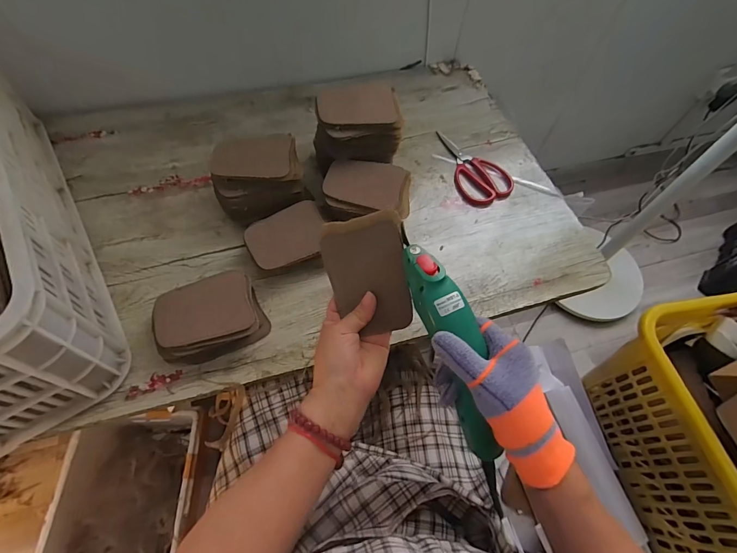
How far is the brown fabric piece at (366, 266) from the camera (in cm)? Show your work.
Edges: (357, 217), (381, 334)
Actual size ≈ 12.7 cm
Size in the image = √((381 - 357)² + (334 - 217)²) = 119 px
Focal length ≈ 370 px
Distance = focal length · actual size / size in the image = 370 · 12.7 / 119 = 39.5 cm
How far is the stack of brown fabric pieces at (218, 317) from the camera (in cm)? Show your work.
Edges: (153, 339), (258, 301)
Actual size ≈ 14.8 cm
Size in the image = √((258 - 153)² + (339 - 301)²) = 112 px
Distance = focal length · actual size / size in the image = 370 · 14.8 / 112 = 48.9 cm
